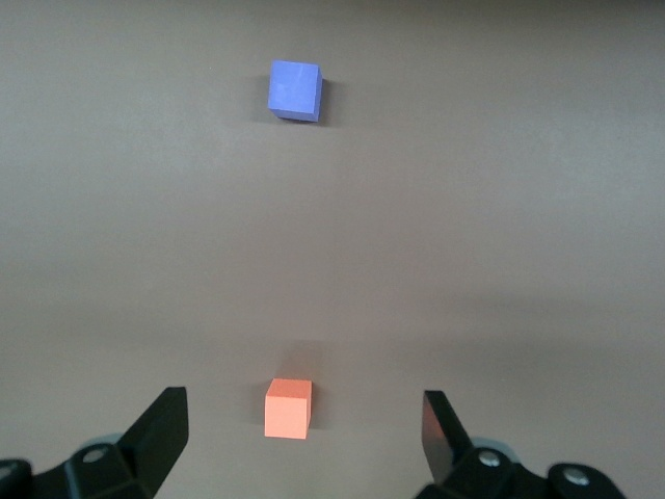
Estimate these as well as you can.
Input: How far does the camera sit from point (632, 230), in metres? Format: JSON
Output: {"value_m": 0.569}
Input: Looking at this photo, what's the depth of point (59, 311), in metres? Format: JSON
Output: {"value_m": 0.627}
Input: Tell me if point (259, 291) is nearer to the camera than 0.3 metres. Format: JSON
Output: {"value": false}
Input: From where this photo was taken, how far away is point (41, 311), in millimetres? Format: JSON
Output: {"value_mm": 628}
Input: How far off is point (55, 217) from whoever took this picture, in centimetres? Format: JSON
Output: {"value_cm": 60.4}
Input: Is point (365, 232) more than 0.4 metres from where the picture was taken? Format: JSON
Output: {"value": true}
